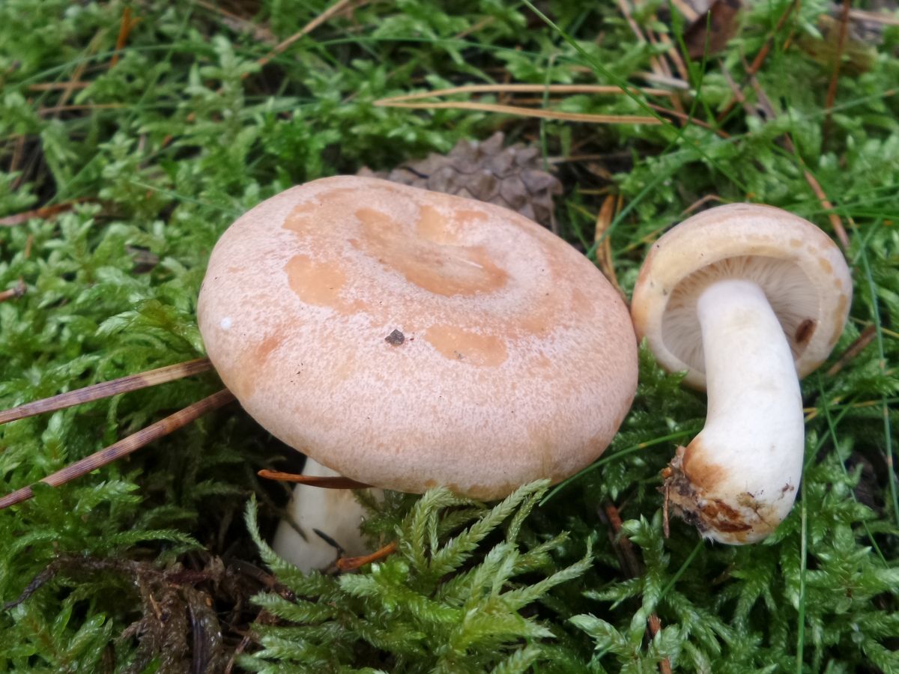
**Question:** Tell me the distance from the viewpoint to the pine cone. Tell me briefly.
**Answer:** 8.3 in from the camera.

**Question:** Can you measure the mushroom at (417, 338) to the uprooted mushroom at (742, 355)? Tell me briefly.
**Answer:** Estimated: 2.4 in.

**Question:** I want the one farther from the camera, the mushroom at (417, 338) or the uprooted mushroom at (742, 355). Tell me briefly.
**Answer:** The uprooted mushroom, I'd say.

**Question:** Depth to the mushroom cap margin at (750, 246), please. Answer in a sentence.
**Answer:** It's 6.3 in away.

